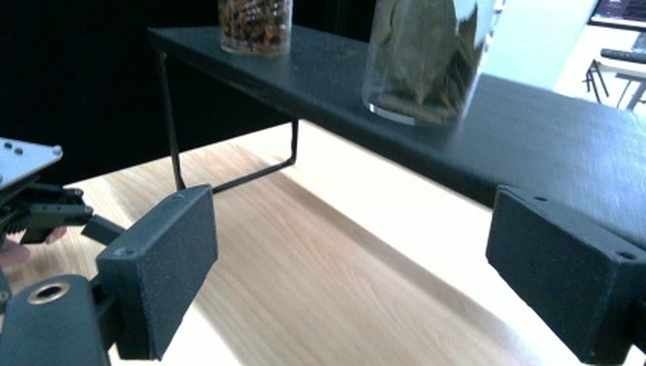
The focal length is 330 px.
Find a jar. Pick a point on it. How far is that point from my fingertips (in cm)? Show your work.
Where the fingertips would meet: pixel (348, 201), depth ≈ 11.2 cm
Jar: pixel (428, 34), depth ≈ 16.1 cm
Forward = object depth − fingertip depth = 16.1 − 11.2 = 4.9 cm
Right of the fingertips ≈ 4.3 cm
Down from the fingertips ≈ -7.9 cm
Total distance = √(forward² + right² + down²) = √(4.9² + 4.3² + (-7.9)²) = 10.2 cm
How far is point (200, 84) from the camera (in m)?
1.227
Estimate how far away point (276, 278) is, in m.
0.357
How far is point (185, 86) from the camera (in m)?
1.214
